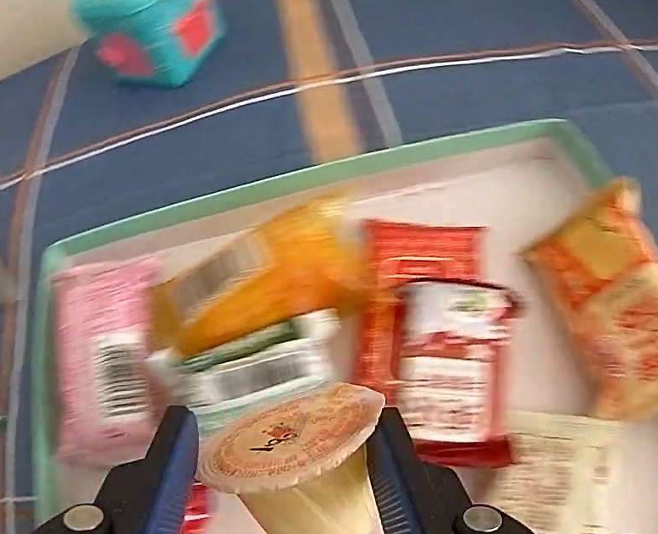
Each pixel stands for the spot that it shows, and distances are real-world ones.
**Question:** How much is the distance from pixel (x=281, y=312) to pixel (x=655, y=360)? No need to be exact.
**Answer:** 0.15 meters.

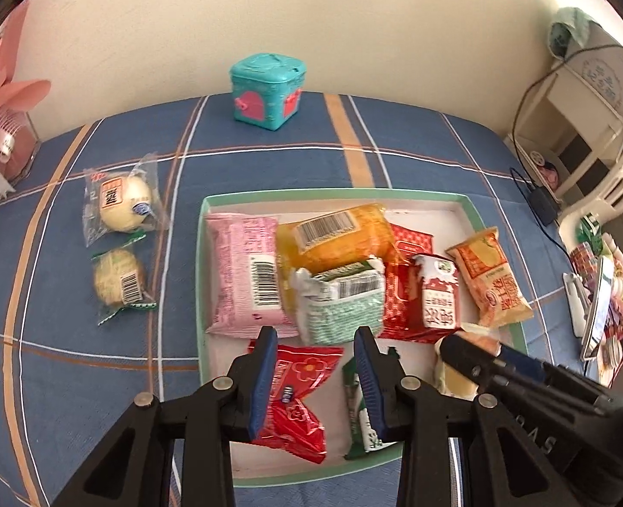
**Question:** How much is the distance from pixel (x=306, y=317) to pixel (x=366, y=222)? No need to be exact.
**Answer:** 0.09 meters.

